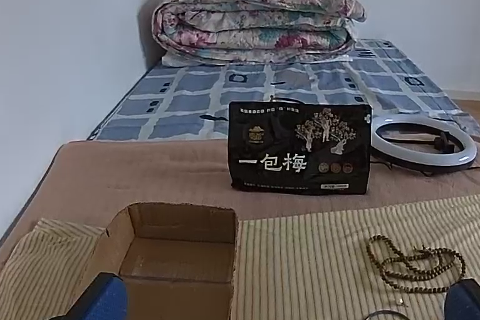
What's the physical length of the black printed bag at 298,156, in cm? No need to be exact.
Approx. 24 cm.

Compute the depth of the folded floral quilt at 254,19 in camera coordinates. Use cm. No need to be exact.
Approx. 127 cm.

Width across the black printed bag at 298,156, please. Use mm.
Approx. 153 mm.

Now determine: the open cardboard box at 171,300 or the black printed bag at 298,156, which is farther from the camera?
The black printed bag.

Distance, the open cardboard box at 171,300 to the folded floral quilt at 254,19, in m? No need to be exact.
Approx. 1.07 m.

